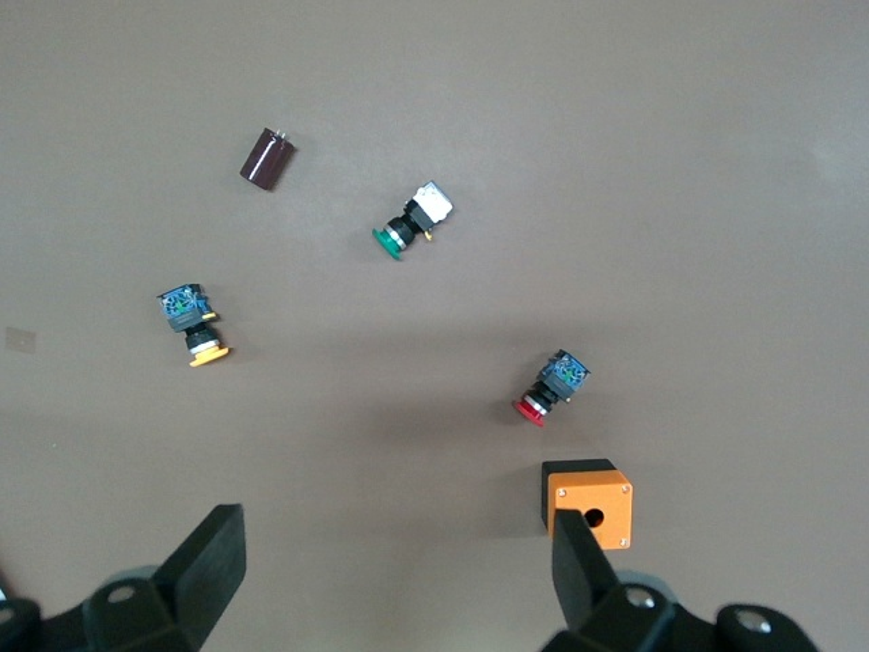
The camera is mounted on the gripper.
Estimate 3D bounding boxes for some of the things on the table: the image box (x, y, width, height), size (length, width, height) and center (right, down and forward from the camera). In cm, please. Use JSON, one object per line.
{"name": "brown cylindrical capacitor", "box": [240, 128, 55, 62], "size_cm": [5.3, 3.1, 2.7], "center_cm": [-15.9, -16.0, 50.5]}

